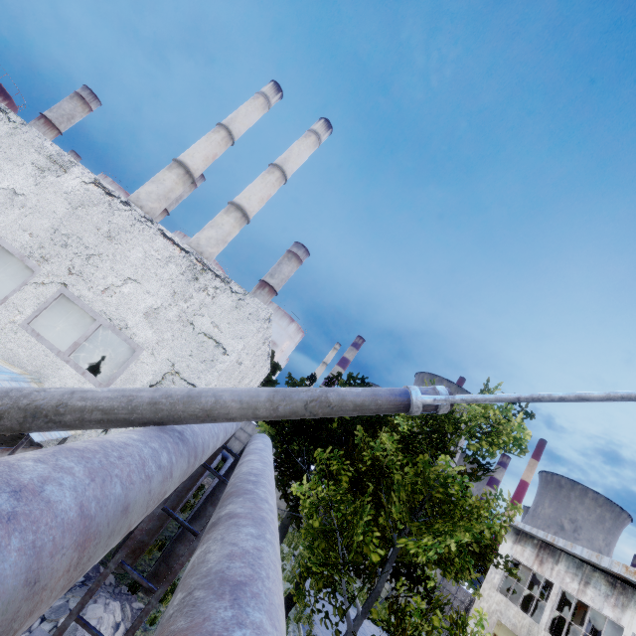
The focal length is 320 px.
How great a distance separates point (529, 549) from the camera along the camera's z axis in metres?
22.6

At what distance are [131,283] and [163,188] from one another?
85.5ft

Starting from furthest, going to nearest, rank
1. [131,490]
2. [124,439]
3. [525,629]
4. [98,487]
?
1. [525,629]
2. [124,439]
3. [131,490]
4. [98,487]

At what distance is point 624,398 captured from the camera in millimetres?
2266

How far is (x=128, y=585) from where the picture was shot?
339 inches

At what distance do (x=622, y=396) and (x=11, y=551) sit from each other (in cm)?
332

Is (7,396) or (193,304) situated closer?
(7,396)

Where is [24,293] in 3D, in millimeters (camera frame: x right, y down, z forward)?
(-7312, -606, 7918)

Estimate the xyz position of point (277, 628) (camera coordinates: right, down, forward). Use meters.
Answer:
(-0.16, 1.27, 1.30)

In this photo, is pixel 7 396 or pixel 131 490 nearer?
pixel 131 490

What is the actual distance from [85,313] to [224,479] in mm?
16620

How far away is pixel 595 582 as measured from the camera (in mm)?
18141

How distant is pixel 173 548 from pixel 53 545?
839cm

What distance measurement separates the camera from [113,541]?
146cm

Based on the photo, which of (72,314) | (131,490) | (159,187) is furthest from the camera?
(159,187)

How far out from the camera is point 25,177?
8.66 metres

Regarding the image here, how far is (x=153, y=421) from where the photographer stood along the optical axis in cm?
262

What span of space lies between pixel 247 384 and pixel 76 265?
10.1 m

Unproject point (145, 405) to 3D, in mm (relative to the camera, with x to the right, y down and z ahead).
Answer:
(-1402, 715, 2586)

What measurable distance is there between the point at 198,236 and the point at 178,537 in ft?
85.5

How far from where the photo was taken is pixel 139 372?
7863 millimetres

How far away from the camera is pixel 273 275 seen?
79.5 metres

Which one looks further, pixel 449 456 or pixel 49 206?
pixel 49 206
